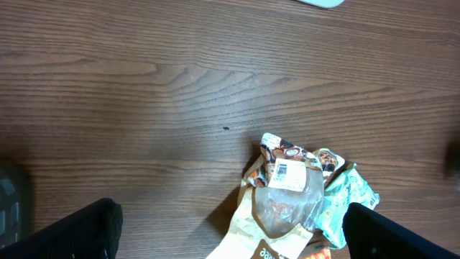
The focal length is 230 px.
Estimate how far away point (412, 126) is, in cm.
39.5
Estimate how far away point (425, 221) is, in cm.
41.2
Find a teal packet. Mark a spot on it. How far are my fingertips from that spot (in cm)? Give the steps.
Where the fingertips would meet: pixel (228, 213), depth: about 9.5 cm
Teal packet: pixel (348, 190), depth: about 34.8 cm
Ahead = object depth - fingertip depth = 34.8 - 9.5 = 25.3 cm
Right of the fingertips: about 17.8 cm
Down from the fingertips: about 5.6 cm
Total distance = sqrt(ahead^2 + right^2 + down^2) = sqrt(25.3^2 + 17.8^2 + 5.6^2) = 31.4 cm
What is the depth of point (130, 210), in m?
0.30
